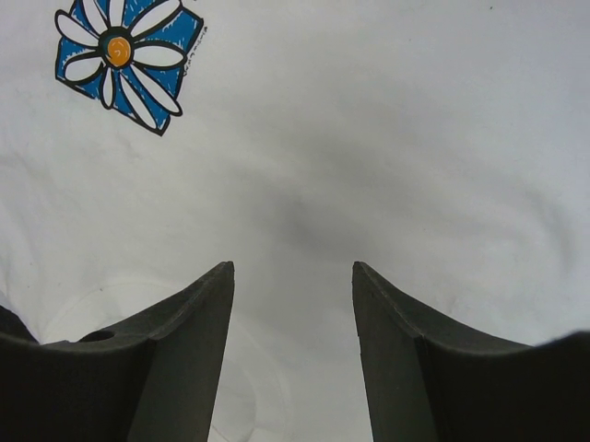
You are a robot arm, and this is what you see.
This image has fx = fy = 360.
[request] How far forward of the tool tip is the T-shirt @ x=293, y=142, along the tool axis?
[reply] 7.2 centimeters from the fingertips.
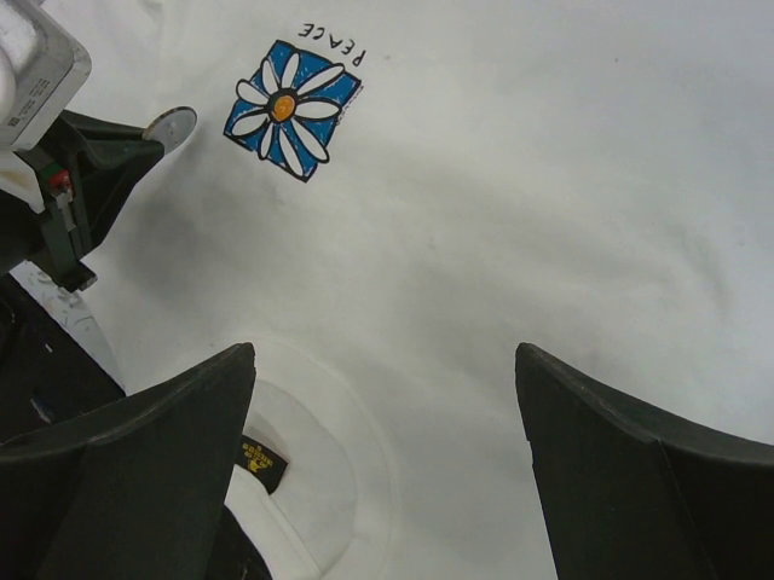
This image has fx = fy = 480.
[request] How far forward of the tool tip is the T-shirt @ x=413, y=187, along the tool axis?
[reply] 12.7 centimeters from the fingertips.
